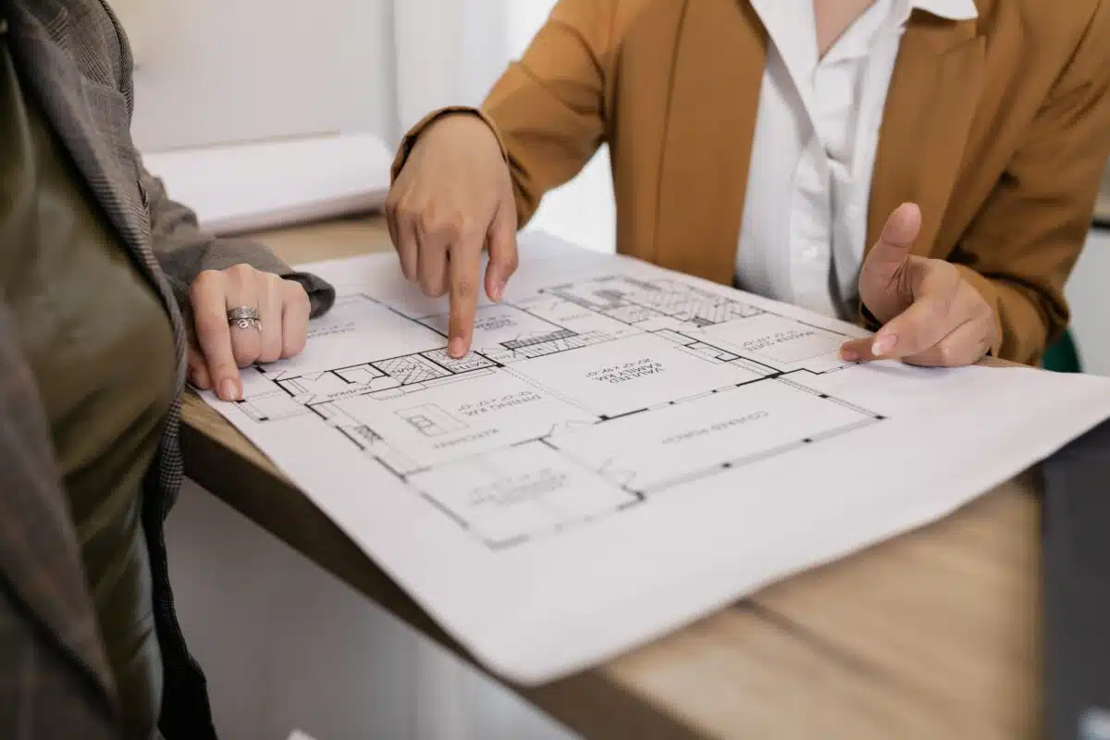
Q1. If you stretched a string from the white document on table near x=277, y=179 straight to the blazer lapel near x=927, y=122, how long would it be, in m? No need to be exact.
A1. 0.60 m

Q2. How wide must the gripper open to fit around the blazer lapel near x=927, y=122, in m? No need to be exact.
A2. 0.07 m

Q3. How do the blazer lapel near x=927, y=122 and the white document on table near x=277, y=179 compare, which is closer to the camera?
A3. The blazer lapel

